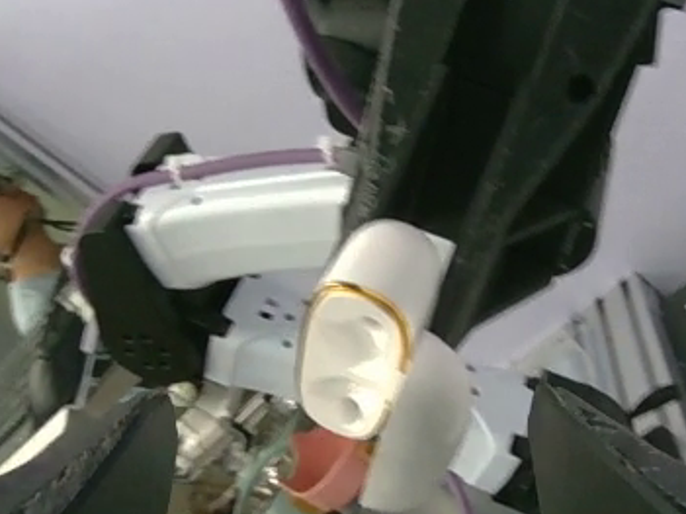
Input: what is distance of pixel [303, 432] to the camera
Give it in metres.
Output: 1.05 metres.
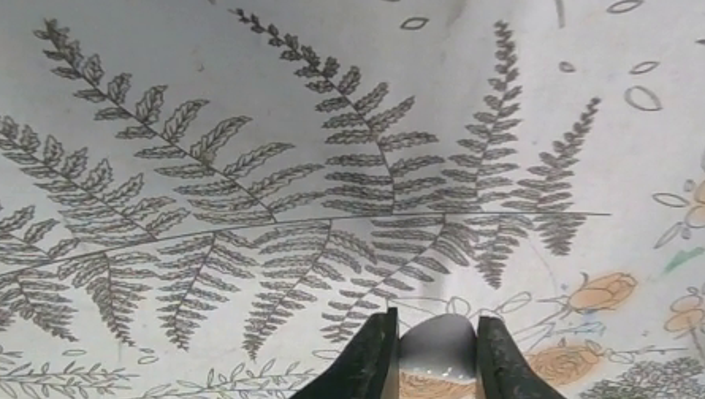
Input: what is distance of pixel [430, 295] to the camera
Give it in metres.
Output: 0.17 metres.
